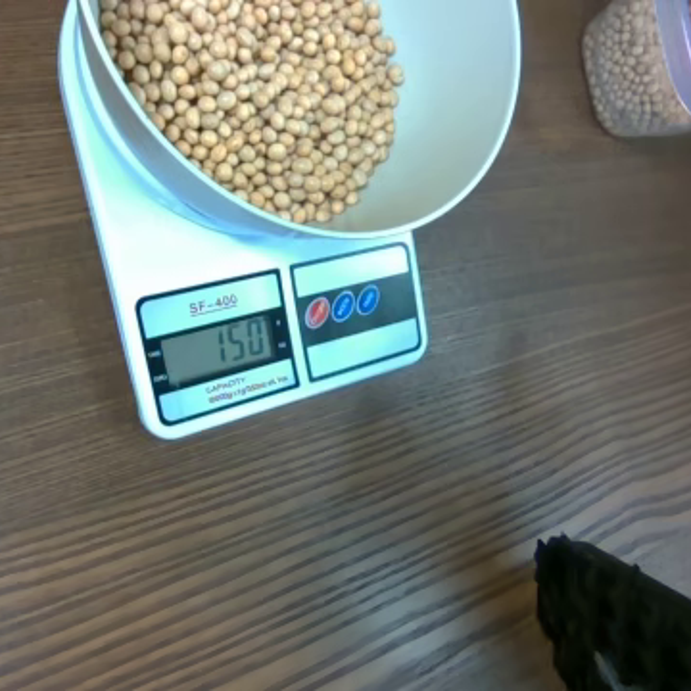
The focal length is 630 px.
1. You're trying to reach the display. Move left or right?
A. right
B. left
B.
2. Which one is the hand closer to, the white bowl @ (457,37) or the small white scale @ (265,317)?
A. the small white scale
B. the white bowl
A.
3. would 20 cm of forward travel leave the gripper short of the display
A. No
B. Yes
A.
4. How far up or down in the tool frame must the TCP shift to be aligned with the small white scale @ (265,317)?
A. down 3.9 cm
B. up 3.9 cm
A.
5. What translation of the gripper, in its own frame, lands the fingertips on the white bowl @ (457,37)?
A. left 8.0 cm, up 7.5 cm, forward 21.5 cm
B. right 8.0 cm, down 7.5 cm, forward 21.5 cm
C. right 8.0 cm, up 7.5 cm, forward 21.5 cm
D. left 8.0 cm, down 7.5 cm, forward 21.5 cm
C.
